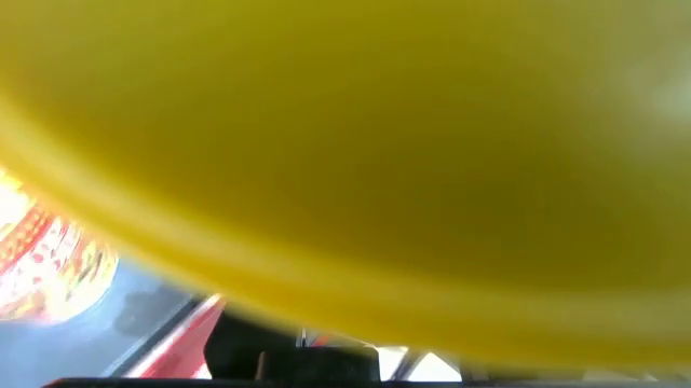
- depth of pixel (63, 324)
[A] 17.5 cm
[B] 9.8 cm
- [A] 17.5 cm
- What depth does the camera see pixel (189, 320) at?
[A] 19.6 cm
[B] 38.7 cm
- [A] 19.6 cm
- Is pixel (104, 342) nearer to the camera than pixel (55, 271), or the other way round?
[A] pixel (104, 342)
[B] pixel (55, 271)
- [B] pixel (55, 271)
